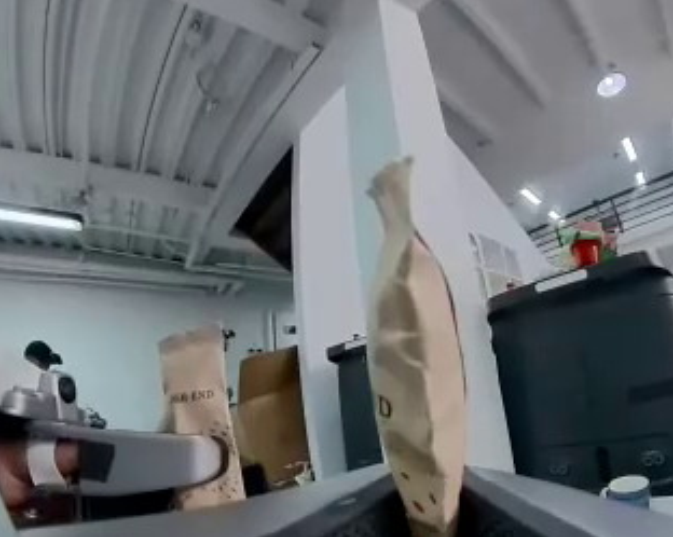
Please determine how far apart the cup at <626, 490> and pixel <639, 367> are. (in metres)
0.307 metres

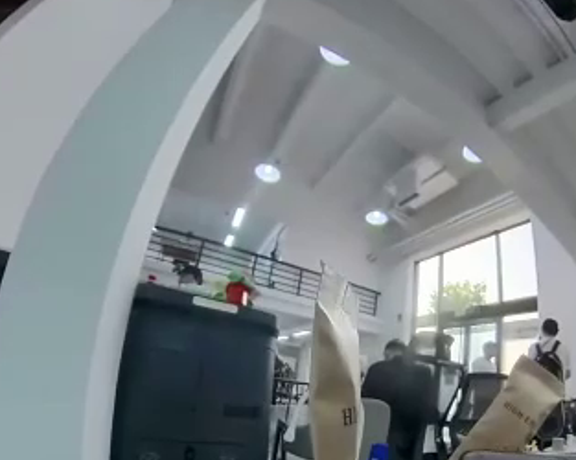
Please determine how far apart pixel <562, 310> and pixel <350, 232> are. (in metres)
5.198 metres

